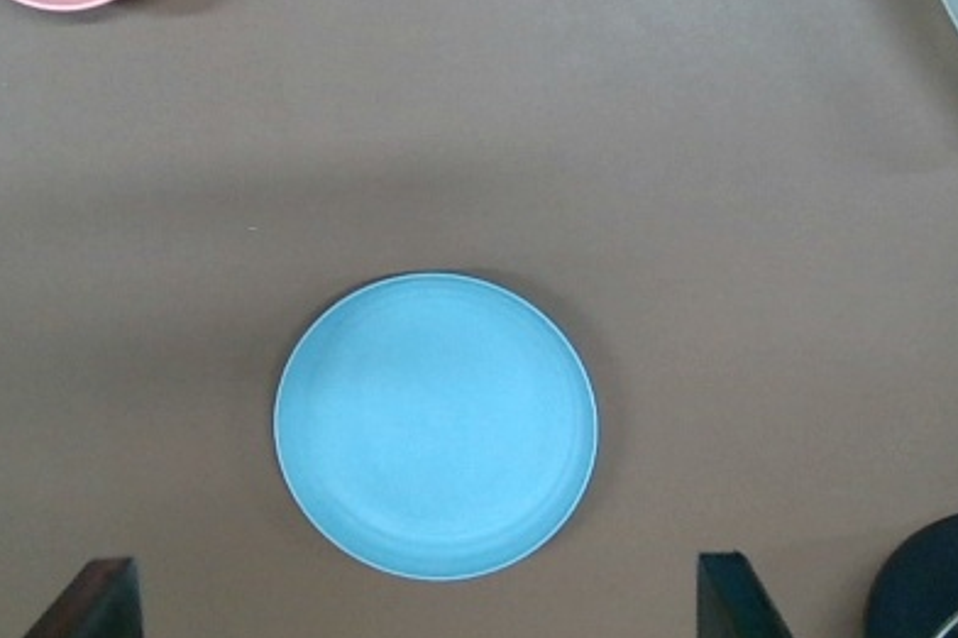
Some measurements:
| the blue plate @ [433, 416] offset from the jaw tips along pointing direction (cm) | 42.7 |
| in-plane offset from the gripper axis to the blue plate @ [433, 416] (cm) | 1.8 left, 11.3 down |
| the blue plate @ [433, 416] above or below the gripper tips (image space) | above |
